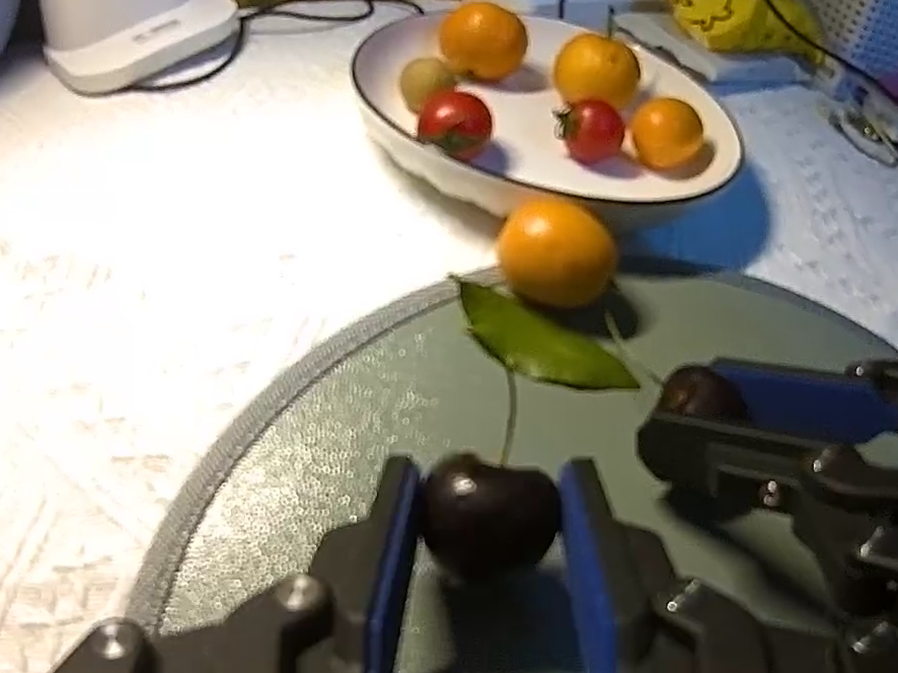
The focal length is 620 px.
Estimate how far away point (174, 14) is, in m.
0.281
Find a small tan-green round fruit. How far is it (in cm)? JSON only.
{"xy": [426, 78], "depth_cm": 25.2}
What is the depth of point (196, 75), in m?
0.272
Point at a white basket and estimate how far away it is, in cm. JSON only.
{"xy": [871, 10], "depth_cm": 38.8}
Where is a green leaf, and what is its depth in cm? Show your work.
Pixel: (538, 349)
Opposite edges: (462, 308), (620, 389)
Size in the image = √((620 − 462)² + (389 − 308)²) = 178 px
True size ≈ 5.3 cm
Depth = focal length × true size / size in the image = 620 × 5.3 / 178 = 18.5 cm
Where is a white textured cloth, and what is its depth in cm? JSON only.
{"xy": [93, 362], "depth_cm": 15.4}
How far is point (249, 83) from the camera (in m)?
0.275
